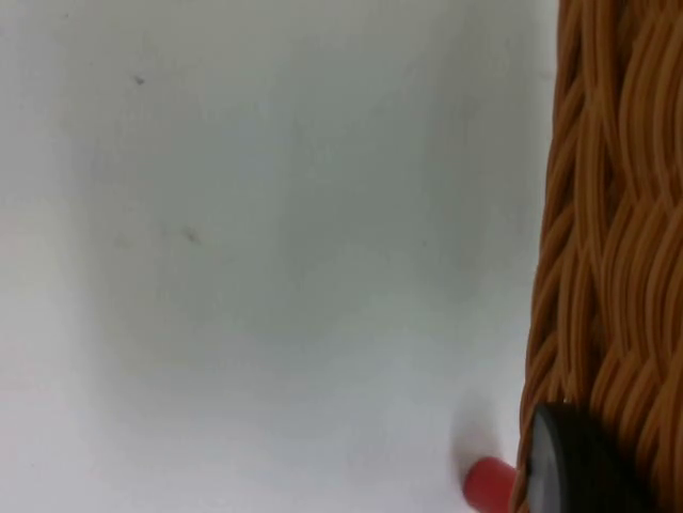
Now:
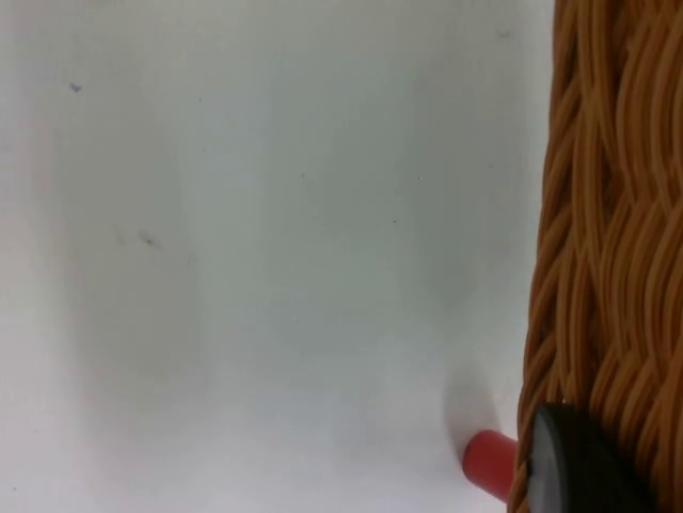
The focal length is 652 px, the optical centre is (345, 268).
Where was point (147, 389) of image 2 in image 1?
[172, 382]
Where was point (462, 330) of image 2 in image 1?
[475, 356]
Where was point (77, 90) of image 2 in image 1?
[140, 84]
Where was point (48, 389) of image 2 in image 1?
[78, 373]
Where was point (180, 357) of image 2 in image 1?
[207, 354]
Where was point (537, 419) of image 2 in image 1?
on the gripper
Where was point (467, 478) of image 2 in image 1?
[468, 502]
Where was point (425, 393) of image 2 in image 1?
[434, 415]
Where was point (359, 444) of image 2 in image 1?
[366, 458]
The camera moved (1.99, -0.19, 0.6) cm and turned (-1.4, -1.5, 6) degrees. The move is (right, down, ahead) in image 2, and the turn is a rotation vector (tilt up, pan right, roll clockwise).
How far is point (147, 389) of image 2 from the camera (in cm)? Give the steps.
Same point in image 1: (172, 382)
Lens distortion: small
Without the rotation = (172, 382) rotated by (1.4, 1.5, -6) degrees = (203, 381)
Shift in x = 203 - 147 = 56 px
Pixels from centre = 203 - 345 = -142 px
Depth = (focal length * move right - pixels from centre * move ahead) / shift = (652 * 1.99 - (-142) * 0.6) / 56 = (1297.48 - (-85.2)) / 56 = 1382.68 / 56 = 24.7 cm
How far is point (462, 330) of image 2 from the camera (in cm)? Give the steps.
Same point in image 1: (475, 356)
Lens distortion: small
Without the rotation = (475, 356) rotated by (1.4, 1.5, -6) degrees = (500, 325)
Shift in x = 500 - 462 = 38 px
Pixels from centre = 500 - 345 = 155 px
Depth = (focal length * move right - pixels from centre * move ahead) / shift = (652 * 1.99 - 155 * 0.6) / 38 = (1297.48 - 93) / 38 = 1204.48 / 38 = 31.7 cm
